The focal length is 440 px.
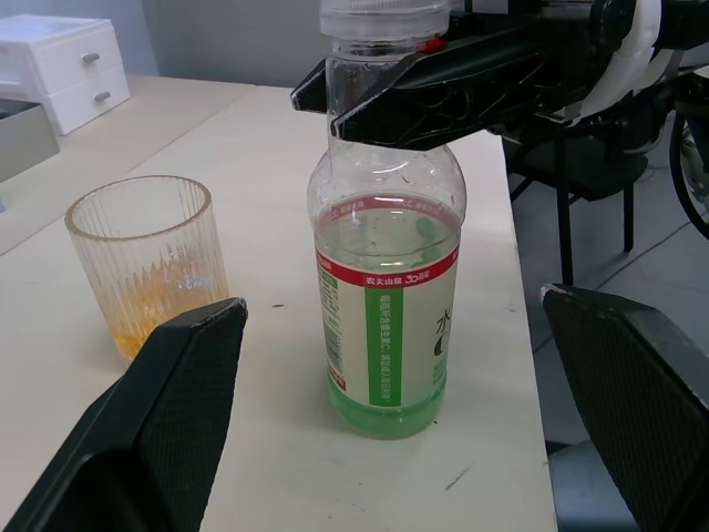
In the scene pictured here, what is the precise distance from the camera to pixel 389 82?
0.119 metres

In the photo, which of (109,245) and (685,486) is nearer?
(685,486)

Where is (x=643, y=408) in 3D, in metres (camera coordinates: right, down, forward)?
(0.045, 0.022, 0.068)

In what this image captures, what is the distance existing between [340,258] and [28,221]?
35.2cm

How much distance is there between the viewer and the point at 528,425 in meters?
0.228

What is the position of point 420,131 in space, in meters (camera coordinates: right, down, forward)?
(0.020, -0.039, 0.128)

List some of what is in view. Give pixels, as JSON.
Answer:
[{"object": "glass", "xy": [150, 262]}]

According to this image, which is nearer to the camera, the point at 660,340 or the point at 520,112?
the point at 660,340

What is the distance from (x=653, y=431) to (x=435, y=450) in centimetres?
16.3

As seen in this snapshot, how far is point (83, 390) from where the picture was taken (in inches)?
9.55

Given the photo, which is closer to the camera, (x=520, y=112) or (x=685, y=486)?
(x=685, y=486)

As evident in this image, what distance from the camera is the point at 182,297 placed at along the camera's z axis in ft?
0.742

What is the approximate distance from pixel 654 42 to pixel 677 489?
141 millimetres

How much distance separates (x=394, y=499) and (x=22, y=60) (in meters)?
0.577

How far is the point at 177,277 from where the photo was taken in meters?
0.219

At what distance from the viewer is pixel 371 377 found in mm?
197

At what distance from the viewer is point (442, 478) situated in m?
0.204

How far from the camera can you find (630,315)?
0.073m
